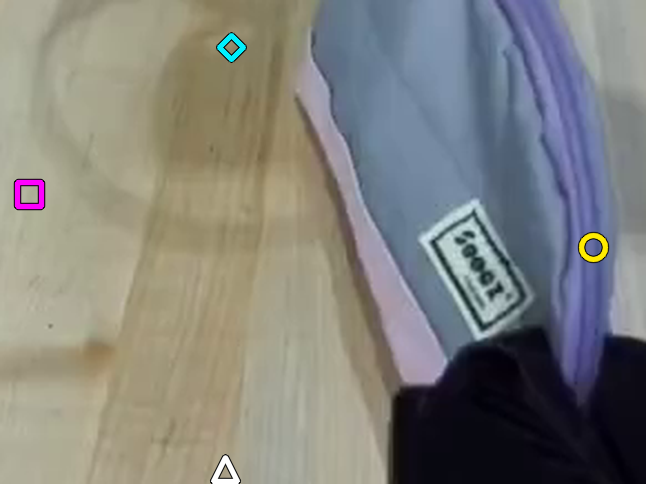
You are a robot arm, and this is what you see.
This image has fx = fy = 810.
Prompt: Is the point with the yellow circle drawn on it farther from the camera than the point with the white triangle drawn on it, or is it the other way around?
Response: The point with the white triangle drawn on it.

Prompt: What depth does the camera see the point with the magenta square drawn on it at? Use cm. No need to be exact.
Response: 33 cm.

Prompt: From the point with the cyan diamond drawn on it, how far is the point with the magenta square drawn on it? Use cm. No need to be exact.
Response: 11 cm.

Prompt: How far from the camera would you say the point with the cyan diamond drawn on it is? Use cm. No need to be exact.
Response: 38 cm.

